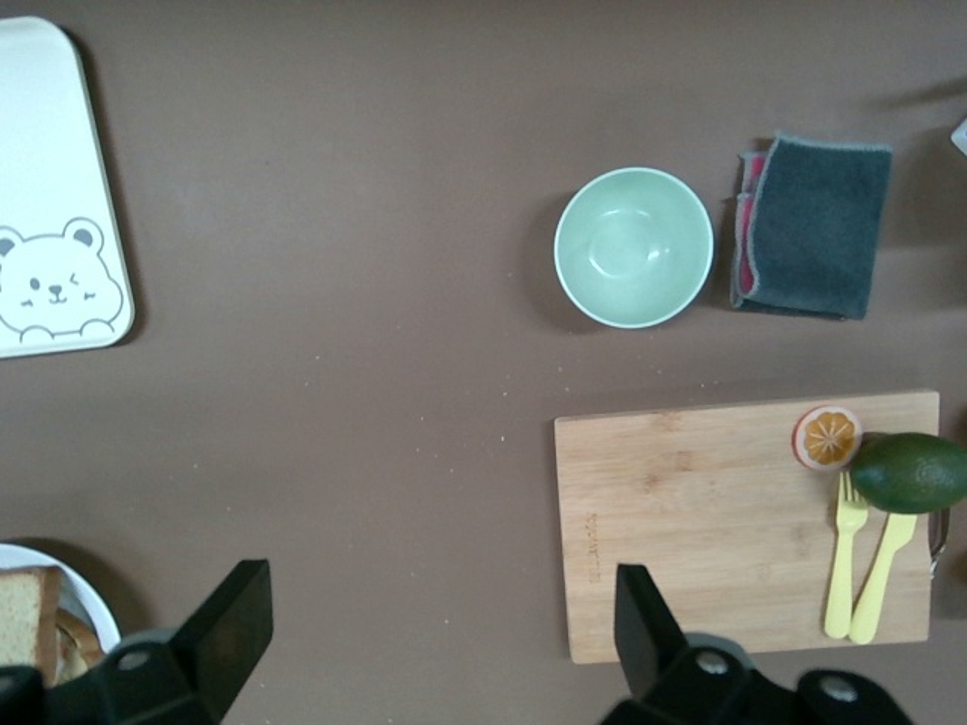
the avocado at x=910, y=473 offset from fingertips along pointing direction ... 27.5 cm
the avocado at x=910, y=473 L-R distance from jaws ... right 33.9 cm
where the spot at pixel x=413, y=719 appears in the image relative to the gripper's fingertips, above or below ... below
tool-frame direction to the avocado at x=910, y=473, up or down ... down
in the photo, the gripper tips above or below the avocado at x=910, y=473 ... below
